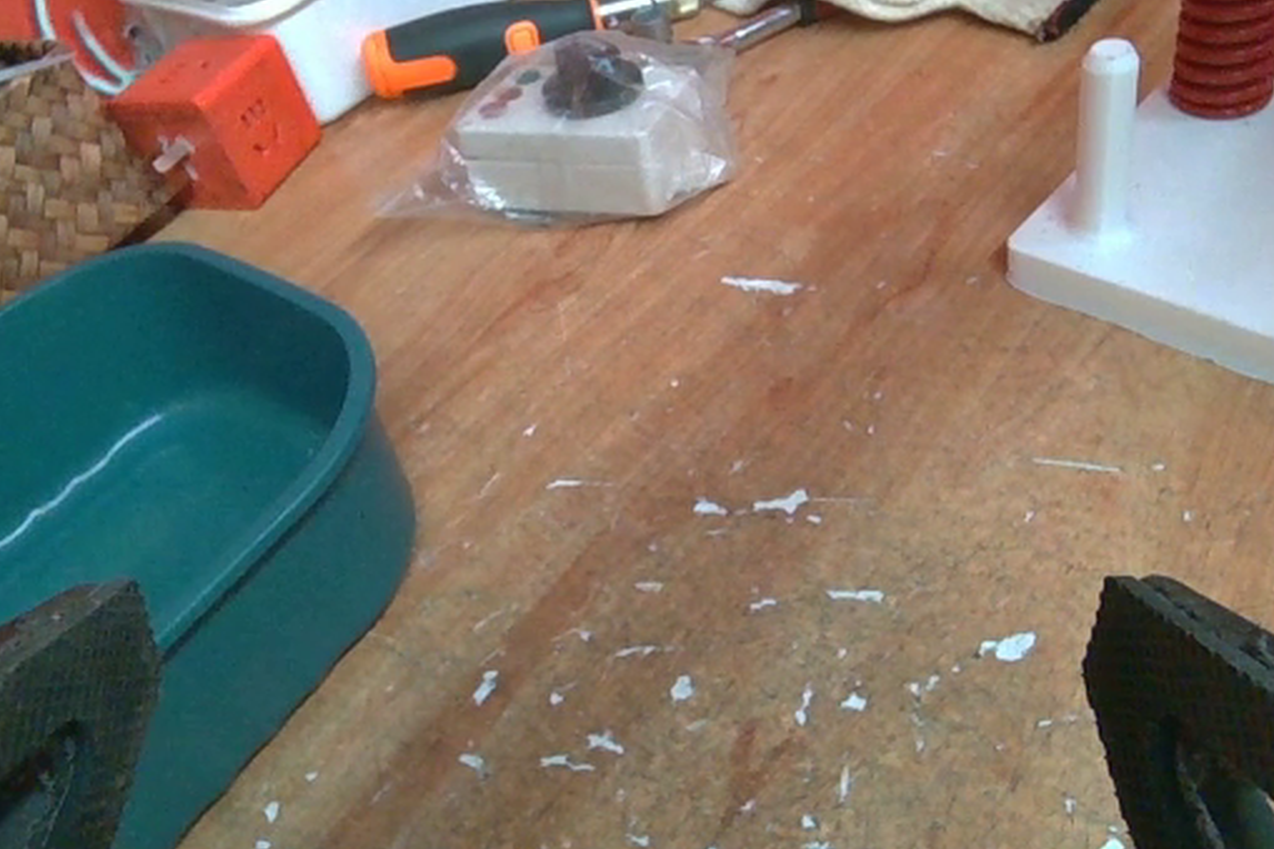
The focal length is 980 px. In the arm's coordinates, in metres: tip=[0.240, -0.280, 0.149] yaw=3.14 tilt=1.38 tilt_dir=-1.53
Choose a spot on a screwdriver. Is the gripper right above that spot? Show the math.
Screwdriver: pixel (449, 51)
Spot straight below the gripper: below the image
Offset right in the image ≈ -0.105 m
Offset up in the image ≈ 0.386 m
Image right, in the arm's axes = (cos(yaw), sin(yaw)) = (cos(3.14), sin(3.14)) = (-1.000, 0.002)
Image up, in the arm's axes = (-sin(yaw), cos(yaw)) = (-0.002, -1.000)
Move = offset right · image right + offset up · image up = -0.105 · (-1.000, 0.002) + 0.386 · (-0.002, -1.000) = (0.104, -0.386) m
Goal = tip + move = (0.240, -0.280) + (0.104, -0.386) = (0.344, -0.666) m
Length of the move = √(0.104² + (-0.386)²) = 0.400 m
Lined up (within 0.02 m)? 0.400 ≥ 0.02, so no
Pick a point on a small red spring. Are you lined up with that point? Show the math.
Small red spring: pixel (1237, 1)
Spot straight below the gripper: below the image
Offset right in the image ≈ 0.174 m
Offset up in the image ≈ 0.224 m
Image right, in the arm's axes = (cos(yaw), sin(yaw)) = (cos(3.14), sin(3.14)) = (-1.000, 0.002)
Image up, in the arm's axes = (-sin(yaw), cos(yaw)) = (-0.002, -1.000)
Move = offset right · image right + offset up · image up = 0.174 · (-1.000, 0.002) + 0.224 · (-0.002, -1.000) = (-0.174, -0.224) m
Goal = tip + move = (0.240, -0.280) + (-0.174, -0.224) = (0.066, -0.504) m
Length of the move = √((-0.174)² + (-0.224)²) = 0.284 m
Lined up (within 0.02 m)? 0.284 ≥ 0.02, so no
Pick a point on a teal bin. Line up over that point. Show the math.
Teal bin: pixel (158, 421)
Spot straight below the gripper: below the image
Offset right in the image ≈ -0.192 m
Offset up in the image ≈ 0.184 m
Image right, in the arm's axes = (cos(yaw), sin(yaw)) = (cos(3.14), sin(3.14)) = (-1.000, 0.002)
Image up, in the arm's axes = (-sin(yaw), cos(yaw)) = (-0.002, -1.000)
Move = offset right · image right + offset up · image up = -0.192 · (-1.000, 0.002) + 0.184 · (-0.002, -1.000) = (0.192, -0.184) m
Goal = tip + move = (0.240, -0.280) + (0.192, -0.184) = (0.432, -0.464) m
Length of the move = √(0.192² + (-0.184)²) = 0.266 m
Lined up to begin with (within 0.02 m)? 0.266 ≥ 0.02, so no
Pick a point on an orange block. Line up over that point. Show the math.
Orange block: pixel (226, 96)
Spot straight below the gripper: below the image
Offset right in the image ≈ -0.192 m
Offset up in the image ≈ 0.334 m
Image right, in the arm's axes = (cos(yaw), sin(yaw)) = (cos(3.14), sin(3.14)) = (-1.000, 0.002)
Image up, in the arm's axes = (-sin(yaw), cos(yaw)) = (-0.002, -1.000)
Move = offset right · image right + offset up · image up = -0.192 · (-1.000, 0.002) + 0.334 · (-0.002, -1.000) = (0.191, -0.334) m
Goal = tip + move = (0.240, -0.280) + (0.191, -0.334) = (0.431, -0.614) m
Length of the move = √(0.191² + (-0.334)²) = 0.385 m
Lined up to begin with (within 0.02 m)? 0.385 ≥ 0.02, so no
